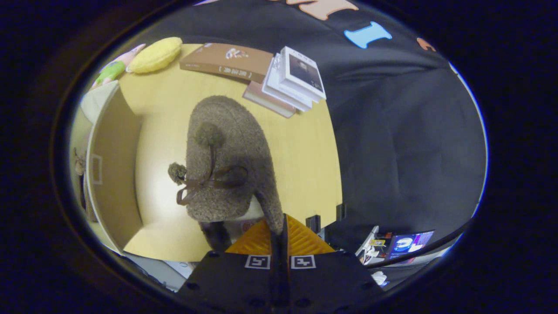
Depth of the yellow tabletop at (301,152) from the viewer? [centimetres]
45.4 cm.
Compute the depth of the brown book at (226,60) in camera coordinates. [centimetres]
27.6 cm.
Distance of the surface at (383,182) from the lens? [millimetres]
856 mm.
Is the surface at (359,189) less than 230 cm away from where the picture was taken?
Yes.
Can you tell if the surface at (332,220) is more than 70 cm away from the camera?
No.
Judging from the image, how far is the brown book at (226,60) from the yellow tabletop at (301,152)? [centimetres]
40.1 cm.
